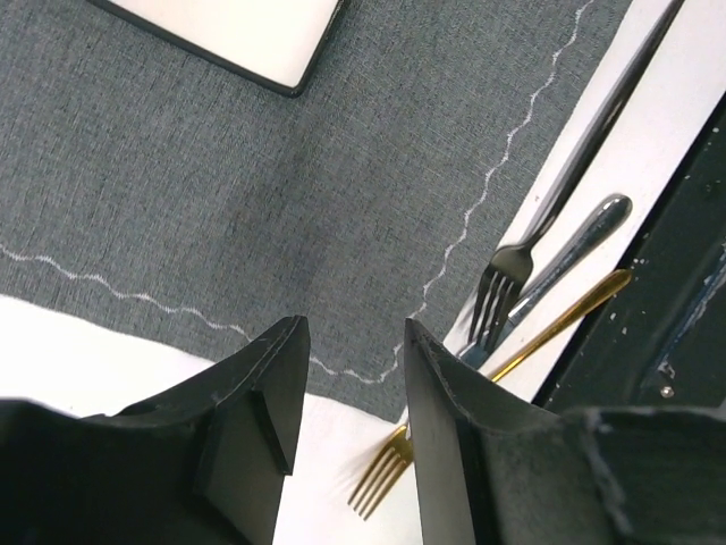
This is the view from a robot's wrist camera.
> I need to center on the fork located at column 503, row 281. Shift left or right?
right
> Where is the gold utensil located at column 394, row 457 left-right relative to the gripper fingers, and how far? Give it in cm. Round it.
2 cm to the right
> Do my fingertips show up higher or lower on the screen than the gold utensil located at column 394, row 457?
higher
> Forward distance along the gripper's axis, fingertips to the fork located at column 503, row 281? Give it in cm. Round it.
7 cm
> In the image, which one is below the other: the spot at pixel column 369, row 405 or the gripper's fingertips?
the spot at pixel column 369, row 405
